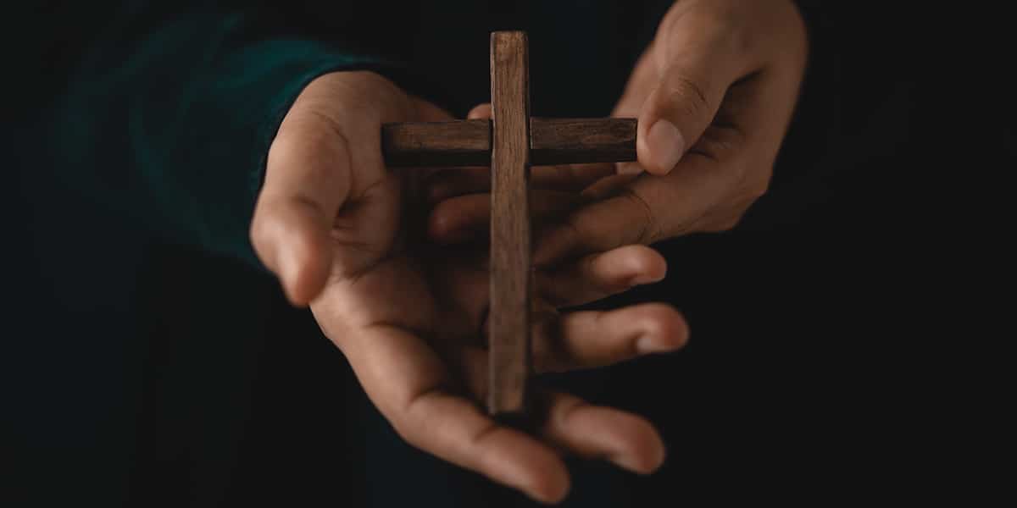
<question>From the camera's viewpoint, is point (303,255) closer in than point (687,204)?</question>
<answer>Yes</answer>
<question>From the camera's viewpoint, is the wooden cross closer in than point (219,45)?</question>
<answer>Yes</answer>
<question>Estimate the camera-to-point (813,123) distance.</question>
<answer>47.9 centimeters</answer>
